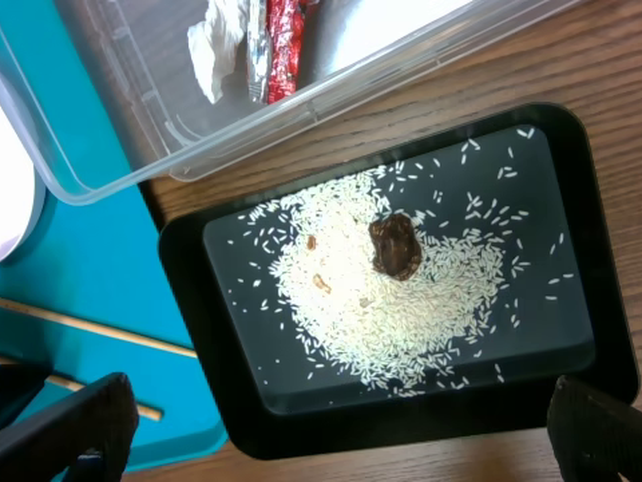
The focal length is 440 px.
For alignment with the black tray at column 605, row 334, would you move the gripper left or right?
Right, that's it.
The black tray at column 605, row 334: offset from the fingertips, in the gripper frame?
The gripper should go 6.6 inches right, 3.8 inches down and 6.0 inches forward.
